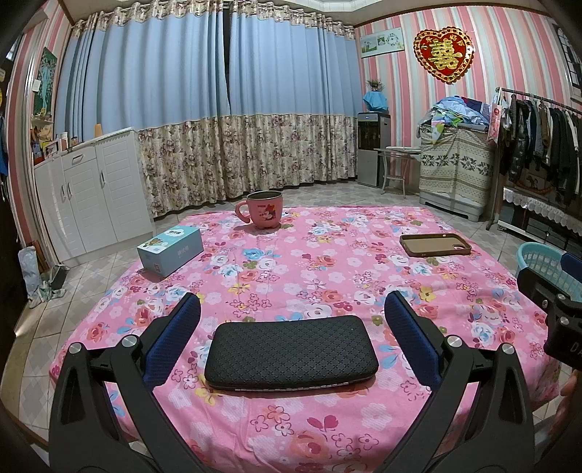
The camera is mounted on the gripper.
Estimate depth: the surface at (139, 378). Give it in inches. It's 2 in away.
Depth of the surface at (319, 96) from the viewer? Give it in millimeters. That's 2542 mm.
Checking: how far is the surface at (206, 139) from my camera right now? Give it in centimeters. 206 cm or so.
